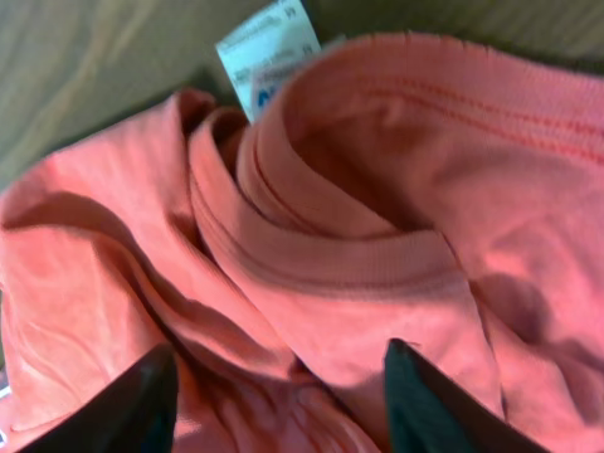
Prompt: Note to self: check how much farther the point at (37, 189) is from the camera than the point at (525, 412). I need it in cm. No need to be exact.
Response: 4 cm.

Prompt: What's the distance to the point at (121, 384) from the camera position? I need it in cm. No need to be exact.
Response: 7 cm.

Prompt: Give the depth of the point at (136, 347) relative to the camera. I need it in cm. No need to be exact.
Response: 16 cm.

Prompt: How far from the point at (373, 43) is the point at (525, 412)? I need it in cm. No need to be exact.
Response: 13 cm.

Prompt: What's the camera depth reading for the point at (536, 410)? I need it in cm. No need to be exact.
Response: 14 cm.

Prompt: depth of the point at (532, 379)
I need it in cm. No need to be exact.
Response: 13 cm.

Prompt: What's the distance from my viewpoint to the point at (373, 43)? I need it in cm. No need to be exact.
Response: 13 cm.

